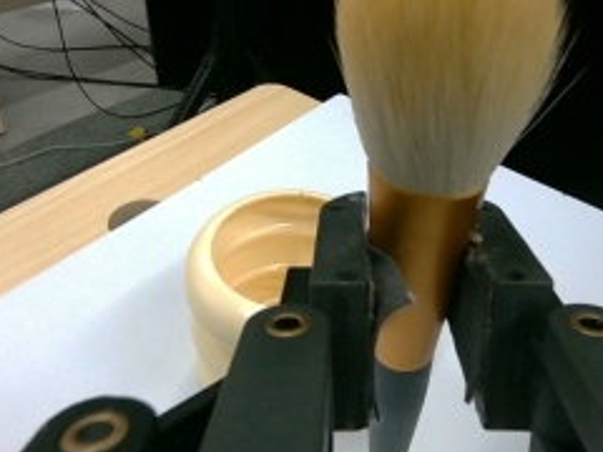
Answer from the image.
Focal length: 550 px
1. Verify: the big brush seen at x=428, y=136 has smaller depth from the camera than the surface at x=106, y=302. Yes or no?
Yes.
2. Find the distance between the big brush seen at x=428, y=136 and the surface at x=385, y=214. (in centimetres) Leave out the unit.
2
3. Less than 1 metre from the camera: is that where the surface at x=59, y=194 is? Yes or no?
Yes.
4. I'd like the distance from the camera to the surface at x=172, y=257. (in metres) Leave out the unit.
0.39
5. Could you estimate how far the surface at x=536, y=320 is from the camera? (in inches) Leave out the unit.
3
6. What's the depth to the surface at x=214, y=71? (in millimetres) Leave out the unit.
1428
